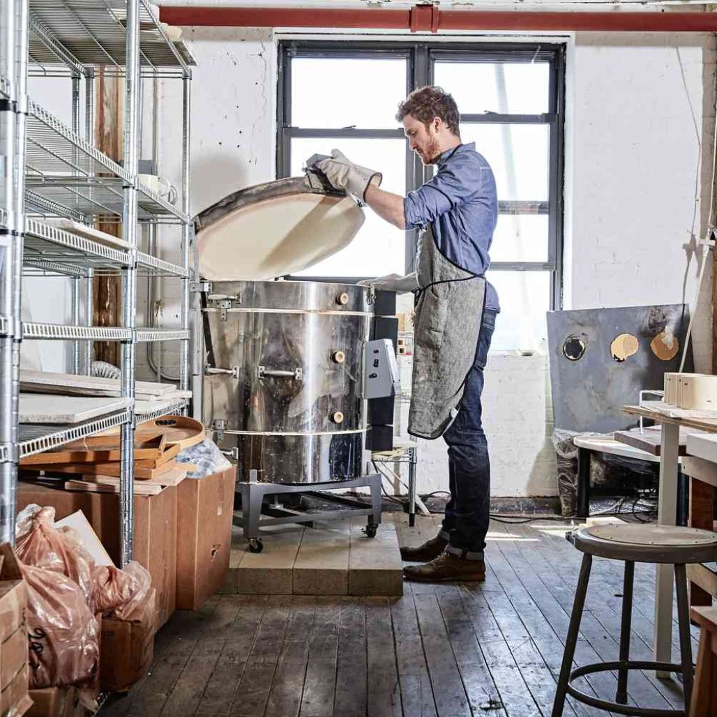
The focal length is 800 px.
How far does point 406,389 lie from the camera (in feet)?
13.6

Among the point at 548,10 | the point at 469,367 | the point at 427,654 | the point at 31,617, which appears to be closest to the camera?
the point at 31,617

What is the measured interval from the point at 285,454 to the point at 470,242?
101 cm

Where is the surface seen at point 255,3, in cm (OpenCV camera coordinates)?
(-51, -174, 395)

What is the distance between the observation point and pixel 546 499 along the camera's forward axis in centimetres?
411

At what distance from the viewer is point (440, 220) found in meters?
2.88

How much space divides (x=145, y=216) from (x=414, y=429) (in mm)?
1303

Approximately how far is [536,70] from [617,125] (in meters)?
0.55

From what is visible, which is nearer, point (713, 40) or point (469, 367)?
point (469, 367)

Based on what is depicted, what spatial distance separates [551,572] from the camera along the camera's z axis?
2.99 metres

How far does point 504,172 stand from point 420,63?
715 mm

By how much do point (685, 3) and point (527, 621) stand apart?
319cm

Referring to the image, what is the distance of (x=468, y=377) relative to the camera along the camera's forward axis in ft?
9.31

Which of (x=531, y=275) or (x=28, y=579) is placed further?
(x=531, y=275)

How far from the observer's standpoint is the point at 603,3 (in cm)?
401

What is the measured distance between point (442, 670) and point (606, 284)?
8.37 ft

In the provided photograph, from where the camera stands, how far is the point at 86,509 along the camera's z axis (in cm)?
201

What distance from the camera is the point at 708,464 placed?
7.00 ft

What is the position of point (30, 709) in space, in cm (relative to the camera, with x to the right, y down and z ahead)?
(-58, 63, 143)

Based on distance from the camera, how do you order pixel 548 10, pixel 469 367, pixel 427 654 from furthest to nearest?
1. pixel 548 10
2. pixel 469 367
3. pixel 427 654

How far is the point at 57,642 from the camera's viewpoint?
4.84 feet

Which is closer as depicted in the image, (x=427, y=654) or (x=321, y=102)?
(x=427, y=654)

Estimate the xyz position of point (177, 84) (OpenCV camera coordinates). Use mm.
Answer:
(-902, -1364, 4008)
